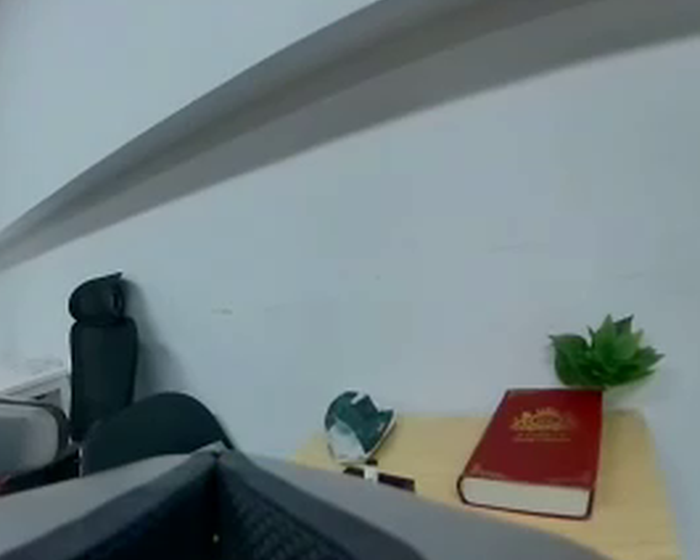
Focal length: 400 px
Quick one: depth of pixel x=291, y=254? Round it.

about 94 cm

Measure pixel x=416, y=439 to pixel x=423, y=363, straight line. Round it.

about 16 cm

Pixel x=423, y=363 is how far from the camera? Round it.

about 85 cm

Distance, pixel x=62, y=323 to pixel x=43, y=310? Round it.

about 22 cm

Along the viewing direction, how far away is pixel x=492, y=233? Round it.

about 75 cm

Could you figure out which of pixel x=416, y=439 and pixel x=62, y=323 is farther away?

pixel x=62, y=323

